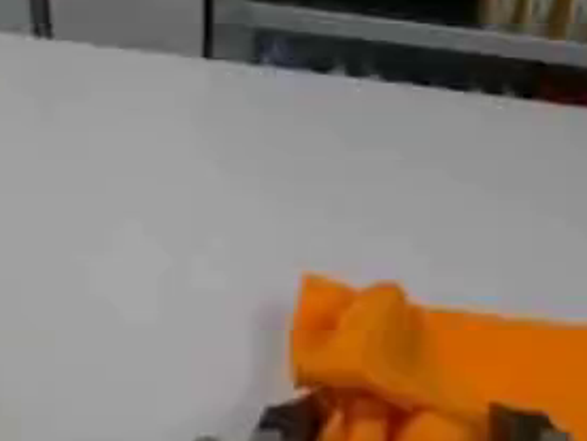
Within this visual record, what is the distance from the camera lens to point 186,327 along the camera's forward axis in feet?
0.87

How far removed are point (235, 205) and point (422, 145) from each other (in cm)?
14.4

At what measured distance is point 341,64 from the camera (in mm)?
1371

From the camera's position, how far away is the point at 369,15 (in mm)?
1317

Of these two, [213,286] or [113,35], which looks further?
[113,35]

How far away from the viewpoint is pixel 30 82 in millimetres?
510

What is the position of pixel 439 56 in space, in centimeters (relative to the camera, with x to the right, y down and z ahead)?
(29.9, -33.3, 142.3)

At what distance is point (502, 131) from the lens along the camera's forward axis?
0.47 metres

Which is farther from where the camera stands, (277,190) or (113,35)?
(113,35)

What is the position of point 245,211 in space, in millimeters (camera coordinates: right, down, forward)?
(-22, -4, 350)

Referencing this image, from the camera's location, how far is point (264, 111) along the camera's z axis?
47.7 cm

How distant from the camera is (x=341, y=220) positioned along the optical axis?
345mm

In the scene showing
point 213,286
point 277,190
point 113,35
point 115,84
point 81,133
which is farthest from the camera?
point 113,35

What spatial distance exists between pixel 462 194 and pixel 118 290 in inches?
7.51

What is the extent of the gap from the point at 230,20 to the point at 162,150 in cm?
100.5

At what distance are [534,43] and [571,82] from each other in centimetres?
13.6

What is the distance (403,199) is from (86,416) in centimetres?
20.5

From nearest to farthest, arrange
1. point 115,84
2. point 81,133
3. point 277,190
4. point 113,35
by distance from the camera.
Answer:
point 277,190
point 81,133
point 115,84
point 113,35

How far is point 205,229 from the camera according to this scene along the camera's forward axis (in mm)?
333

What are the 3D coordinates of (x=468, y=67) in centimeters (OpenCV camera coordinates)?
(35.4, -30.6, 139.5)

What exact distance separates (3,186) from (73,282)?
10.1 cm

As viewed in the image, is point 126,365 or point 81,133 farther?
point 81,133

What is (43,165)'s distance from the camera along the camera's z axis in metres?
0.39
